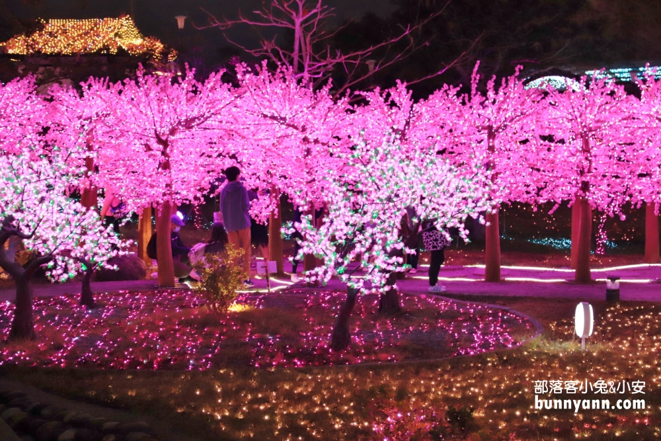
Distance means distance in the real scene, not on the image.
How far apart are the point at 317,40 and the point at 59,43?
54.2 ft

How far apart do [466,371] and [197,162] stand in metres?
8.38

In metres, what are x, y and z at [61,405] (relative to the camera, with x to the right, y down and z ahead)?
(-2.33, 1.60, 6.46)

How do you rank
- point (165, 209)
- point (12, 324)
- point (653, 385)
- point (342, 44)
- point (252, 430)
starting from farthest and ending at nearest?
point (342, 44) > point (165, 209) > point (12, 324) > point (653, 385) > point (252, 430)

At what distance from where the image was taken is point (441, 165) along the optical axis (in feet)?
33.4

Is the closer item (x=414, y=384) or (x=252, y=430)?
(x=252, y=430)

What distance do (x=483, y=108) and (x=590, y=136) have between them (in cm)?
215

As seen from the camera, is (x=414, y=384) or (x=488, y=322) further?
(x=488, y=322)

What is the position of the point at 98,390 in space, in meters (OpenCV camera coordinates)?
(-2.13, 1.56, 6.87)

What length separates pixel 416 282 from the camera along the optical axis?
14531 mm

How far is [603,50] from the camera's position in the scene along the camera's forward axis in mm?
24375

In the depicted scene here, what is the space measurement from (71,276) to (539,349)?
570 cm

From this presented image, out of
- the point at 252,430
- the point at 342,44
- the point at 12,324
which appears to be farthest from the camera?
the point at 342,44

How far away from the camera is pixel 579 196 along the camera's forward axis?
14375 mm

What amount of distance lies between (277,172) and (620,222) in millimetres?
16191

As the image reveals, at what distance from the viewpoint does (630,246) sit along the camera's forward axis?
24.0m

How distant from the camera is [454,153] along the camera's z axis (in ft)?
52.3

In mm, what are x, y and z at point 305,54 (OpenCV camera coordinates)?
(-516, -3362, 15148)

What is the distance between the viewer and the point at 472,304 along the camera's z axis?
11562 mm

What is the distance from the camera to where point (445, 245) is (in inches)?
499

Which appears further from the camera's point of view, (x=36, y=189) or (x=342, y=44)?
(x=342, y=44)

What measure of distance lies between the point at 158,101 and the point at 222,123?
168 cm

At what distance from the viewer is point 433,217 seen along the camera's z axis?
930 cm
